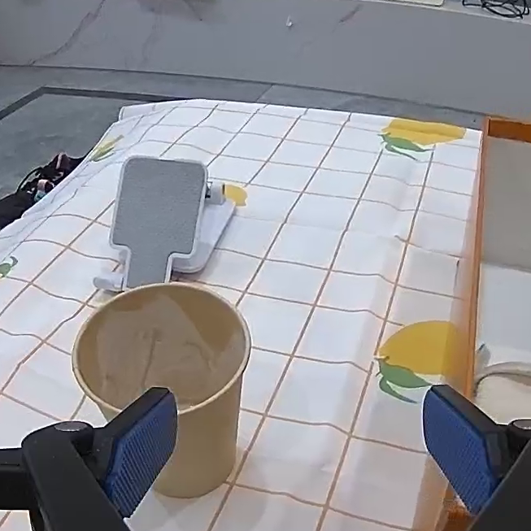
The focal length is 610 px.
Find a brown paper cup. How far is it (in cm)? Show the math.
Position in the image: (176, 336)
Edges: (119, 294), (235, 453)
Span in the image = sqrt((235 - 119)**2 + (453 - 294)**2) = 197 px
True span ~ 8.8 cm
Distance = focal length * true span / span in the image = 610 * 8.8 / 197 = 27.2 cm
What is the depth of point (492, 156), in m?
0.382
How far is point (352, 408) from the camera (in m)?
0.322
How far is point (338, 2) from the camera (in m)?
1.625
